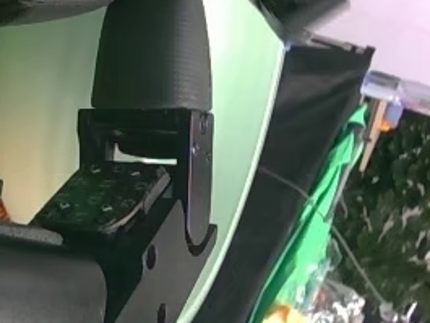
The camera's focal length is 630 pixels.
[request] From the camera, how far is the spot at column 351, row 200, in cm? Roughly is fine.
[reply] It's 442 centimeters away.
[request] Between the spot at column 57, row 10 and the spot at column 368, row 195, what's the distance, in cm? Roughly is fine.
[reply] It comes to 443 centimeters.
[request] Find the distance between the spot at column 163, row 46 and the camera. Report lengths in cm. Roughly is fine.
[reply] The depth is 16 centimeters.
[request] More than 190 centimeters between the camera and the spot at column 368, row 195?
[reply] yes
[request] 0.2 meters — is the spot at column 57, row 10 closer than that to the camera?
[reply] yes
